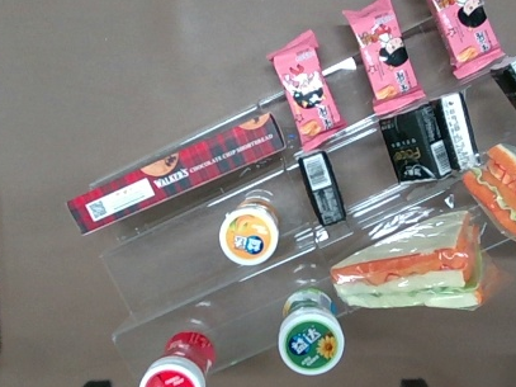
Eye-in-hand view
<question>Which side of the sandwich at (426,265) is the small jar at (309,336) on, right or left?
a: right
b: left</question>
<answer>b</answer>
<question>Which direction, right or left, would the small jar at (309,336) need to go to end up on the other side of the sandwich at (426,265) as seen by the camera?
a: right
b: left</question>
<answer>a</answer>
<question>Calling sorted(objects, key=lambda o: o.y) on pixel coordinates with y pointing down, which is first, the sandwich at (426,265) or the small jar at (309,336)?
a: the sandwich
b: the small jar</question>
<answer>a</answer>
